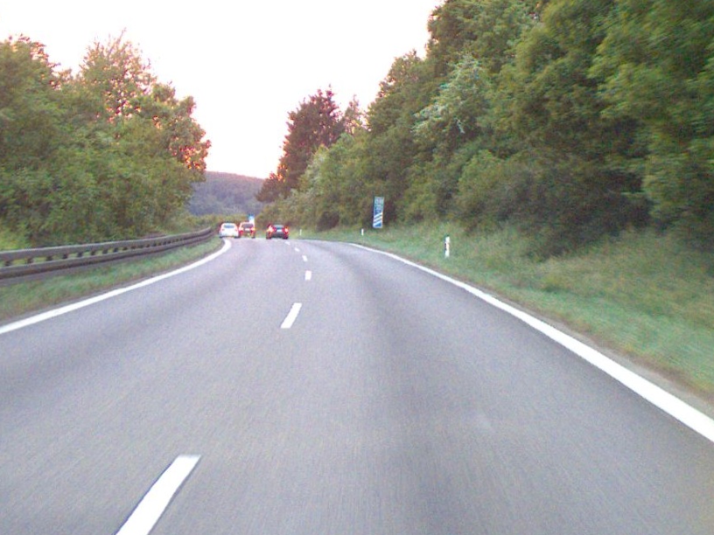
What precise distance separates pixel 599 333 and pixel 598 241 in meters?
20.9

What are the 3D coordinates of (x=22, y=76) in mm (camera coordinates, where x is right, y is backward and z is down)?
(-13649, -58252, -7456)

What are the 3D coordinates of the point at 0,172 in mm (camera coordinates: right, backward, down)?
(-13972, -56190, -3564)

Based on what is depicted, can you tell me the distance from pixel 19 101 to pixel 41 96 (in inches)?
156

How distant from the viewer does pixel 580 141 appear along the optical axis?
4087 cm

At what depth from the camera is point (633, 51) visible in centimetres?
2604

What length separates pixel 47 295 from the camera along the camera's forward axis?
26793 millimetres

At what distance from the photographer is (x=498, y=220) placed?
194 feet

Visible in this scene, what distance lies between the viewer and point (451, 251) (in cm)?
5324

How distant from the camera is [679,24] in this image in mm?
24635

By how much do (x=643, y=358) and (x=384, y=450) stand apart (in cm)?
724

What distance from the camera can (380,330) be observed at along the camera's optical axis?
19.9 meters

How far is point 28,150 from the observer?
61769 millimetres

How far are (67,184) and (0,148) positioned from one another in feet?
10.4

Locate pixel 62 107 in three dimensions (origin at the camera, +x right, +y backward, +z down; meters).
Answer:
(-13.00, -63.15, -6.75)

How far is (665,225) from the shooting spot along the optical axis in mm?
34044
